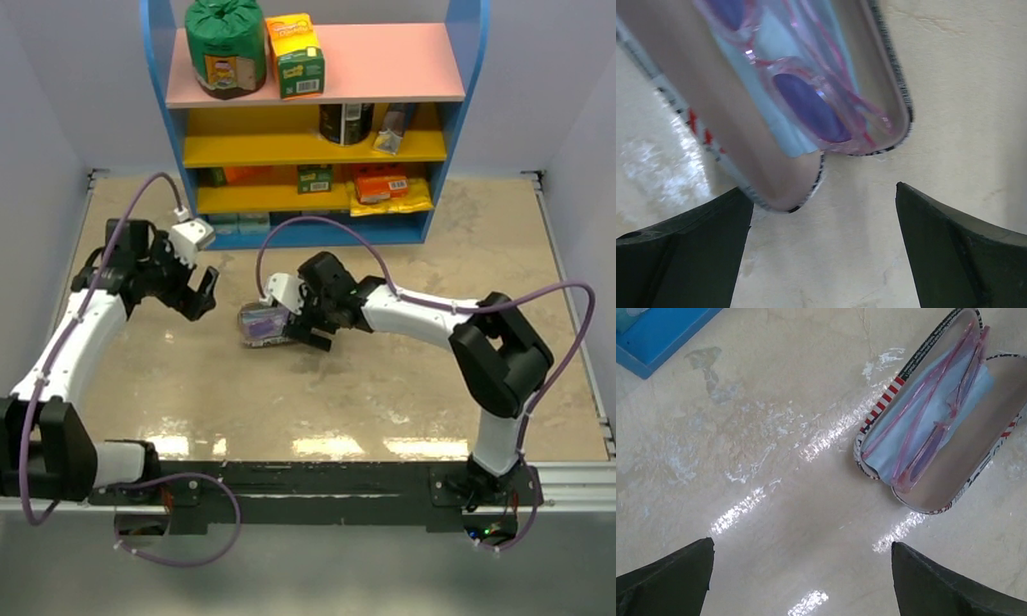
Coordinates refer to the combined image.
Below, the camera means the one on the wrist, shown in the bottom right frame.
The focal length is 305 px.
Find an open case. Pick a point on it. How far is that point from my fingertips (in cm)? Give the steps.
Where the fingertips would meet: at (800, 547), depth ≈ 14.8 cm
Open case: at (1009, 382), depth ≈ 26.5 cm
Ahead = object depth − fingertip depth = 26.5 − 14.8 = 11.7 cm
Right of the fingertips ≈ 17.7 cm
Down from the fingertips ≈ -12.6 cm
Distance = √(ahead² + right² + down²) = √(11.7² + 17.7² + (-12.6)²) = 24.7 cm
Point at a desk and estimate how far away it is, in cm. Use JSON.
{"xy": [681, 471], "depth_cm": 28.3}
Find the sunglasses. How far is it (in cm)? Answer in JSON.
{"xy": [936, 413], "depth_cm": 26.4}
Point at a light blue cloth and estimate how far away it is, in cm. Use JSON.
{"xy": [908, 395], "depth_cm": 24.9}
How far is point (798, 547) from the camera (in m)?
0.287
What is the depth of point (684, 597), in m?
0.115
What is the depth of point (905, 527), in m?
0.288
